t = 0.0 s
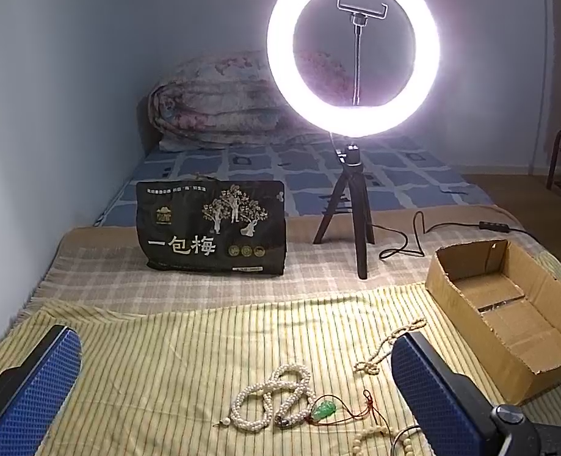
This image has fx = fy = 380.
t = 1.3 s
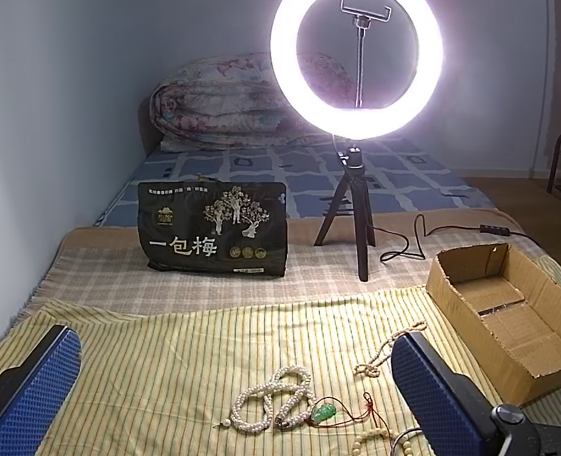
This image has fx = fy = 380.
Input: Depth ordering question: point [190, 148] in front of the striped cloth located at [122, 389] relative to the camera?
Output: nope
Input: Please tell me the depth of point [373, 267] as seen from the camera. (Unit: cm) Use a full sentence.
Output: Point [373, 267] lies at roughly 62.0 centimeters from the camera.
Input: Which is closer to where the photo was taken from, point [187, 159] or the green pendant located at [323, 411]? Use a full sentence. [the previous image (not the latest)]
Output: Of point [187, 159] and the green pendant located at [323, 411], the shallower in depth is the green pendant located at [323, 411].
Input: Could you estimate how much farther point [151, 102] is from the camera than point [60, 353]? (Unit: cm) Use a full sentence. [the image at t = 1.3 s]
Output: Depth-wise, point [151, 102] exceeds point [60, 353] by 108.4 centimeters.
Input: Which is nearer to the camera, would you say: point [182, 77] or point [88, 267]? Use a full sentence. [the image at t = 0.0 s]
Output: Between point [182, 77] and point [88, 267], the one closer to the camera is point [88, 267].
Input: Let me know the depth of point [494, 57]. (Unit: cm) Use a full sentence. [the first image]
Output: Looking through the camera, point [494, 57] is about 171.0 centimeters away.
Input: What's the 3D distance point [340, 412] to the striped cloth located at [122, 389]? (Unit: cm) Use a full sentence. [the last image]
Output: Point [340, 412] and the striped cloth located at [122, 389] sit about 24.5 centimeters from each other.
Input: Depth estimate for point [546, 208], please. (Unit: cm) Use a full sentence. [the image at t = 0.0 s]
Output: The distance between the camera and point [546, 208] comes out to 160.6 centimeters.
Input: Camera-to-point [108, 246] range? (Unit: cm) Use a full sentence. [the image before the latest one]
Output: The distance between the camera and point [108, 246] comes out to 66.0 centimeters.
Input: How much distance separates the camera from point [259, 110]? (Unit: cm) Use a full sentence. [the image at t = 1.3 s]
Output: In camera coordinates, point [259, 110] has a depth of 125.9 centimeters.
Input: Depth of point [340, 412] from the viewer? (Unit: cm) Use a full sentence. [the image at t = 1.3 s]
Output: Measured from the camera, point [340, 412] is 36.6 centimeters away.
